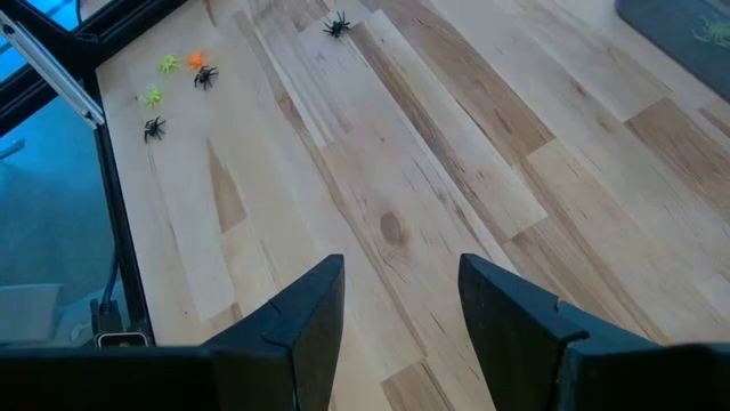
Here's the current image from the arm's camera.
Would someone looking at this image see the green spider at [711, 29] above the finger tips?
Yes.
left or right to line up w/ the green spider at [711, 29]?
Right.
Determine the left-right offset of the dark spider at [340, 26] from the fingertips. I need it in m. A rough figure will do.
0.05 meters to the left.
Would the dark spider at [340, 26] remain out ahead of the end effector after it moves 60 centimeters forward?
No.
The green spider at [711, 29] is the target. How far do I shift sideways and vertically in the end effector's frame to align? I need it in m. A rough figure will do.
0.25 meters to the right, 0.08 meters up.
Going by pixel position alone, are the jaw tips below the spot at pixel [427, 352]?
No.
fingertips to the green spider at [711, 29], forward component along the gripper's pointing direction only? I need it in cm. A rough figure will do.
21 centimeters.
